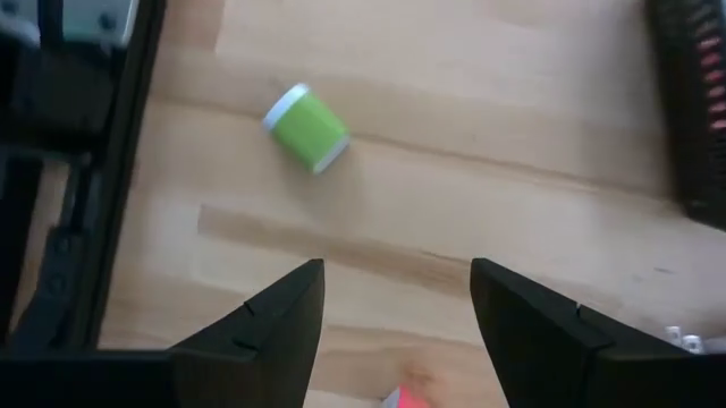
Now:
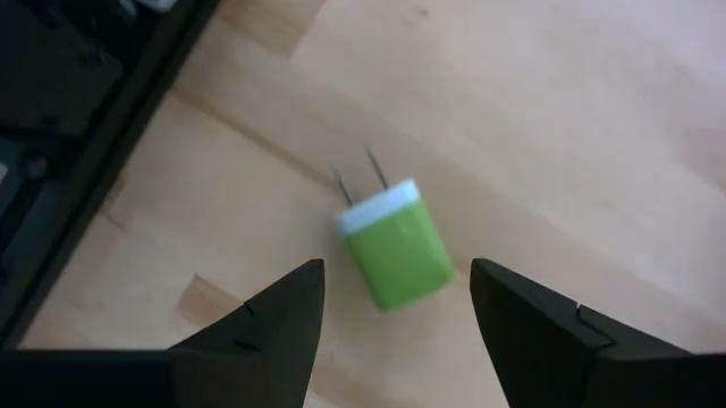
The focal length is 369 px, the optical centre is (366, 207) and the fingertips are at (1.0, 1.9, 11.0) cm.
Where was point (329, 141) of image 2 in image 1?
[255, 90]
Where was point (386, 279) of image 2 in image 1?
[305, 148]
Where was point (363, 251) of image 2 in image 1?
[284, 134]
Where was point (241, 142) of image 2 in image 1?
[202, 112]
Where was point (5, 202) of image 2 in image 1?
[73, 189]
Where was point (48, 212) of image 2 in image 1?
[100, 187]
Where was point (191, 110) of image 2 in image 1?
[165, 103]
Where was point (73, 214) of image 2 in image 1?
[115, 192]
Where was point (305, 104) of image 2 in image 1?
[234, 74]
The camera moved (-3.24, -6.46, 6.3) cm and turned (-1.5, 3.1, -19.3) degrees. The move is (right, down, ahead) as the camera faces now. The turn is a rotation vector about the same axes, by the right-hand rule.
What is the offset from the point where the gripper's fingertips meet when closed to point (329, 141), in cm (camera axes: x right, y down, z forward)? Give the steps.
Same point in image 1: (255, 90)
Lens distortion: small
Without the rotation = (255, 90) rotated by (1.5, -3.1, 19.3) degrees = (280, 43)
Disparity in y = 43 - 141 = -98 px
Pixels from centre = 43 - 207 = -164 px
Depth = (focal length * move down - pixels from centre * move ahead) / disparity = (369 * (-6.46) - (-164) * 6.3) / (-98) = (-2383.74 - (-1033.2)) / (-98) = -1350.54 / (-98) = 13.8 cm
Right of the camera = (x - centre x) * depth / focal length = (329 - 366) * 13.8 / 369 = -1.4 cm
Down from the camera = (y - centre y) * depth / focal length = (141 - 207) * 13.8 / 369 = -2.5 cm
From the fingertips = (right, down, depth) - fingertips = (-1.4, -2.5, 13.8) - (1.0, 1.9, 11.0) = (-2.4, -4.4, 2.8) cm
Between the fingers? no
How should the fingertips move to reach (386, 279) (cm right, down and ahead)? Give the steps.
Same point in image 1: (305, 148)
Lens distortion: small
Without the rotation = (305, 148) rotated by (1.5, -3.1, 19.3) degrees = (309, 117)
Disparity in y = 117 - 279 = -162 px
Pixels from centre = 117 - 207 = -90 px
Depth = (focal length * move down - pixels from centre * move ahead) / disparity = (369 * (-6.46) - (-90) * 6.3) / (-162) = (-2383.74 - (-567)) / (-162) = -1816.74 / (-162) = 11.2 cm
Right of the camera = (x - centre x) * depth / focal length = (386 - 366) * 11.2 / 369 = 0.6 cm
Down from the camera = (y - centre y) * depth / focal length = (279 - 207) * 11.2 / 369 = 2.2 cm
From the fingertips = (right, down, depth) - fingertips = (0.6, 2.2, 11.2) - (1.0, 1.9, 11.0) = (-0.4, 0.3, 0.2) cm
Between the fingers? yes
